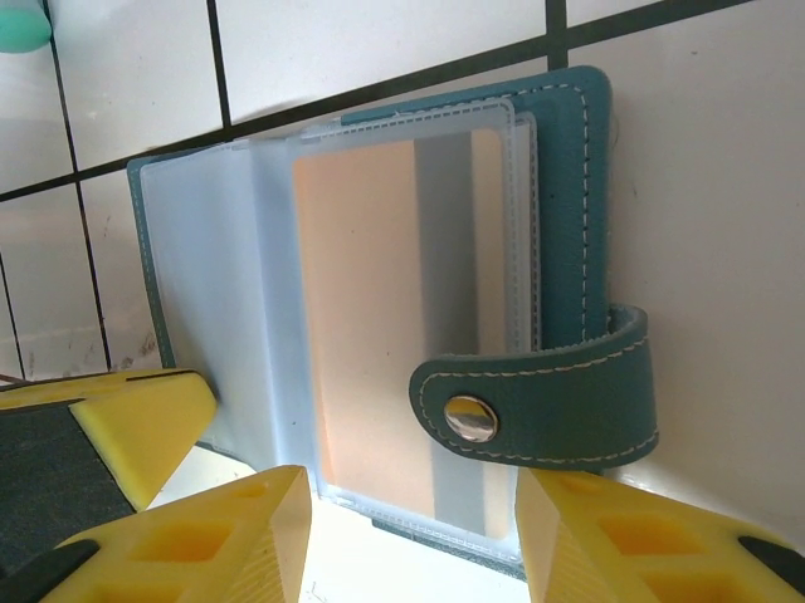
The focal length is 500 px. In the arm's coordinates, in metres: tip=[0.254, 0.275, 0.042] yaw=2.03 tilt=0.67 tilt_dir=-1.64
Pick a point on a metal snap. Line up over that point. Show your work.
Metal snap: at (472, 418)
Going straight down, the gripper lands at: (452, 459)
Error right in the picture ≈ 0.011 m
Error up in the picture ≈ 0.016 m
Picture right, in the arm's axes = (cos(yaw), sin(yaw)) = (cos(2.03), sin(2.03)) = (-0.443, 0.896)
Picture up, in the arm's axes = (-sin(yaw), cos(yaw)) = (-0.896, -0.443)
Move = error right · picture right + error up · picture up = 0.011 · (-0.443, 0.896) + 0.016 · (-0.896, -0.443) = (-0.019, 0.003) m
Goal = tip + move = (0.254, 0.275) + (-0.019, 0.003) = (0.235, 0.278) m
Distance to move = √((-0.019)² + 0.003²) = 0.019 m
Lined up already (within 0.02 m)? 0.019 < 0.02, so yes
